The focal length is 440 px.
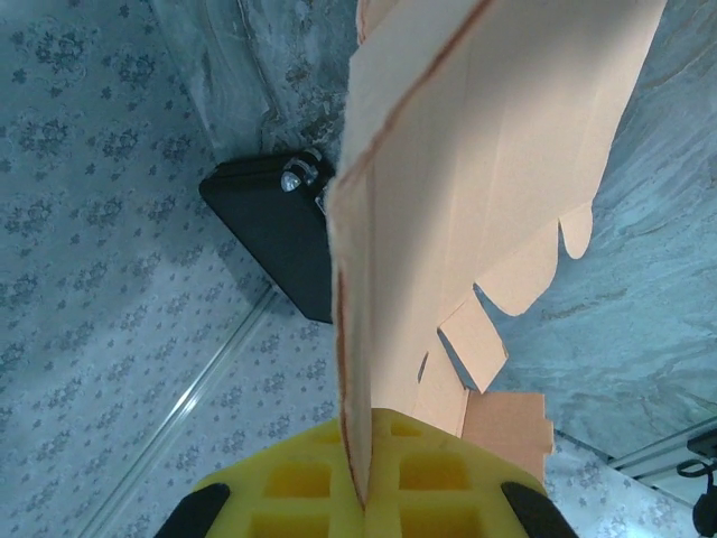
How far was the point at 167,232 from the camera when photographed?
2.116ft

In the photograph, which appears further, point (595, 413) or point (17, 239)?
point (595, 413)

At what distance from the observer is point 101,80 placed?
1.534 feet

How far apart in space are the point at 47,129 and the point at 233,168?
7.74 inches

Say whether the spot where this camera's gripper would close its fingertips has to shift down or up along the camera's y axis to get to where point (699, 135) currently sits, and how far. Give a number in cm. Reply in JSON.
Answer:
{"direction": "up", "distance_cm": 12.4}

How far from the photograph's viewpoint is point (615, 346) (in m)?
0.499

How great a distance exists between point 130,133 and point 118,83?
6.0 centimetres

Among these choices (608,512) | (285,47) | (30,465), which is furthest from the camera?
(608,512)

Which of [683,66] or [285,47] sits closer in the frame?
[683,66]

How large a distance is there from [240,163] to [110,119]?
0.152 metres

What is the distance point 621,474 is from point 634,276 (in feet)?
1.732

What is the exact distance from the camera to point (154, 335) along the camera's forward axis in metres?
0.709

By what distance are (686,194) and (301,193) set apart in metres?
0.341

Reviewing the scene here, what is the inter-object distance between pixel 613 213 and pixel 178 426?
80.1 centimetres

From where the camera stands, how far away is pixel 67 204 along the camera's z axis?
491mm

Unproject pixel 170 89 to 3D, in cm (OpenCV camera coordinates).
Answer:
(-23.9, -22.8, 54.9)

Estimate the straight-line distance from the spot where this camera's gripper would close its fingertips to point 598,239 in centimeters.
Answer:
37.4

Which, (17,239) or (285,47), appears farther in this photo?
(17,239)

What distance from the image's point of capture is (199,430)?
2.701 feet

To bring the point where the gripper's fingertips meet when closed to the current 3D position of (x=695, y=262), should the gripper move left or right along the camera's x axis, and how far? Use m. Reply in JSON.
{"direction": "right", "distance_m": 0.278}

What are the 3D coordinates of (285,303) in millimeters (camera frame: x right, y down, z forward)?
(-166, 74, 971)

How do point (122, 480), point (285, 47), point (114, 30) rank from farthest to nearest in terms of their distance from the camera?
point (122, 480)
point (114, 30)
point (285, 47)

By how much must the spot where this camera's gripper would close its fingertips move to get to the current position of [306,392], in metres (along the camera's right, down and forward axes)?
(-0.106, 0.206, 0.763)

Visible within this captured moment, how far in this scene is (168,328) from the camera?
2.403 ft

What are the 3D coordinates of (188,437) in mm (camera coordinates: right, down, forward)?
(-322, 316, 818)

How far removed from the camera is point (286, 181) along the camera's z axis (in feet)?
1.528

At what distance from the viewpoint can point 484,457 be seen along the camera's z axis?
0.232ft
